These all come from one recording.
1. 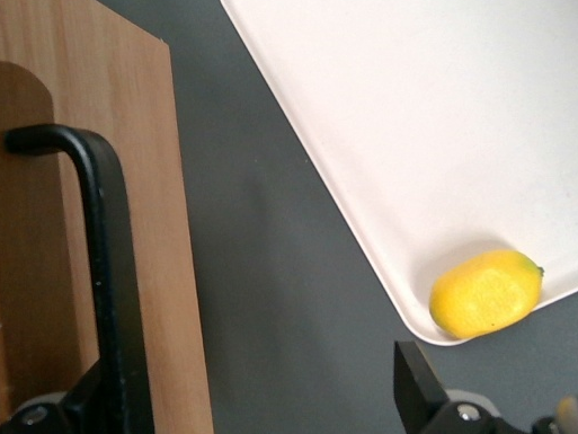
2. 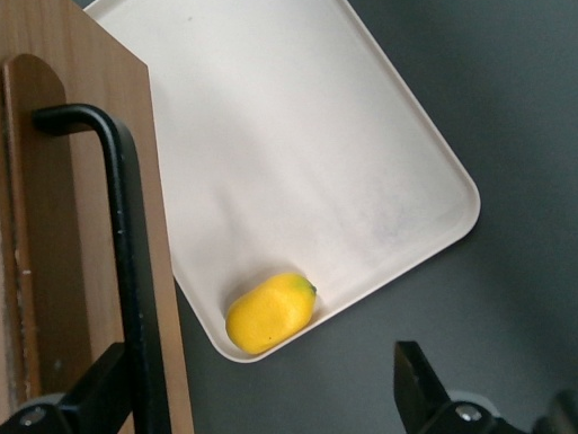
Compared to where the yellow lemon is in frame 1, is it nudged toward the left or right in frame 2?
Left
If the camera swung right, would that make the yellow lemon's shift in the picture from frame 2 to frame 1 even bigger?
No
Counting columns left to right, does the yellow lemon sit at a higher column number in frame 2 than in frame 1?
No
